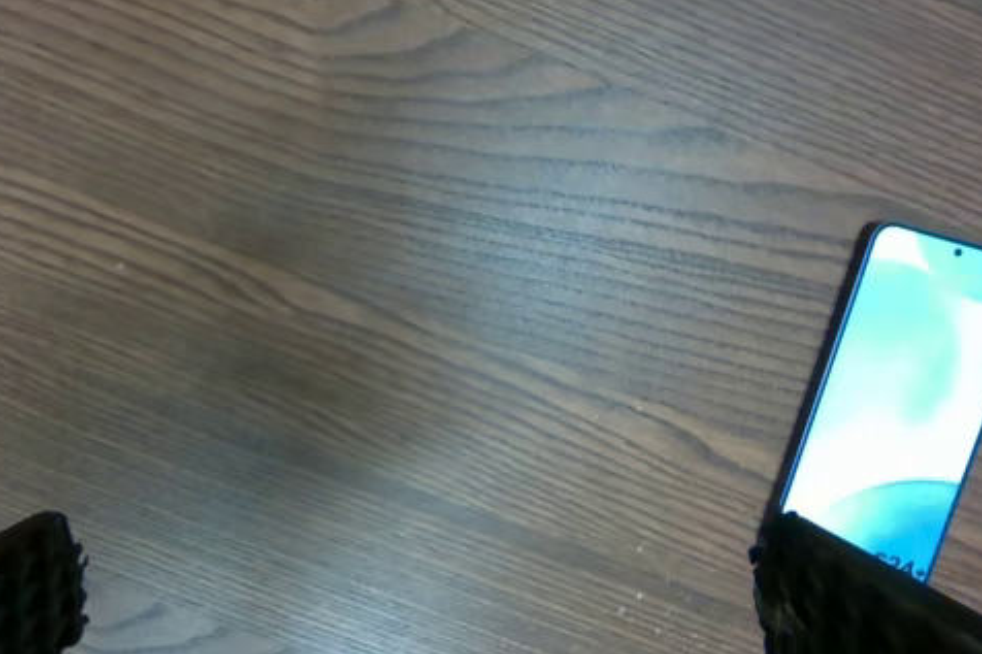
[request] how far in front of the tool tip is the phone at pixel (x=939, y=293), along the approach
[reply] about 188 mm
[request] Determine the left-right offset of the phone from the fingertips.
[reply] right by 229 mm
